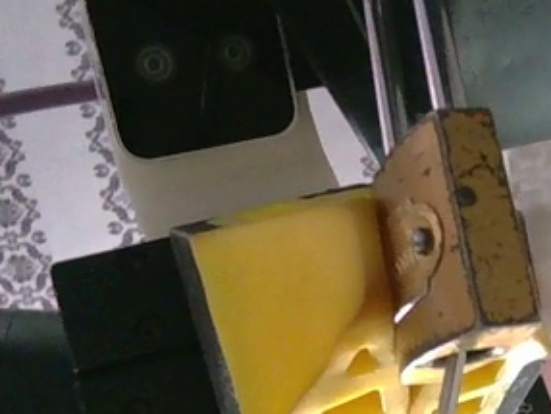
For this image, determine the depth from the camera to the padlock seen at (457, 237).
Around 8.9 centimetres.
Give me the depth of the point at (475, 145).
It's roughly 9.3 centimetres from the lens.
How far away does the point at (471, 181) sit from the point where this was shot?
Roughly 9.1 centimetres from the viewpoint.
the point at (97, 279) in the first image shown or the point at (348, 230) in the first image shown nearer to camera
Should be the point at (348, 230) in the first image shown.
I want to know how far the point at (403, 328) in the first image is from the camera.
It's 9.7 centimetres away.
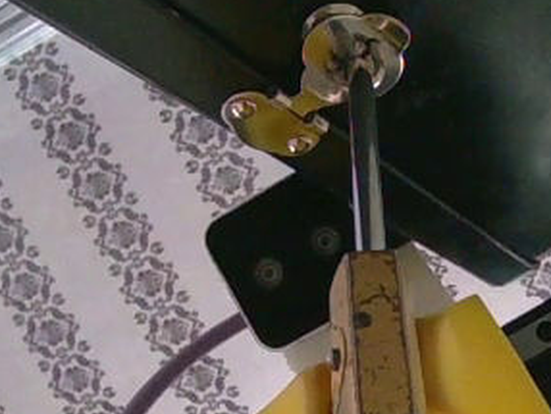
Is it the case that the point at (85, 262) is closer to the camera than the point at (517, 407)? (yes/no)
no
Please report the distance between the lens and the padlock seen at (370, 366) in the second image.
Looks like 10.3 centimetres.
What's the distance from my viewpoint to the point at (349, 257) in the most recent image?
That's 11.5 centimetres.
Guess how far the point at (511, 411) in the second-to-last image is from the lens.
The point at (511, 411) in the second-to-last image sits about 13.3 centimetres away.
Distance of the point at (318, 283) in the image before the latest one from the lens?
The point at (318, 283) in the image before the latest one sits about 10.2 centimetres away.
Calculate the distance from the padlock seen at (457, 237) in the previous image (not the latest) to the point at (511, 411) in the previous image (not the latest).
Best guess: 6.0 centimetres.
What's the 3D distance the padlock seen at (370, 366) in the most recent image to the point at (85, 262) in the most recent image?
Straight line: 78.9 centimetres.
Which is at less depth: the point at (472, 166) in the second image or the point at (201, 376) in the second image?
That's the point at (472, 166) in the second image.
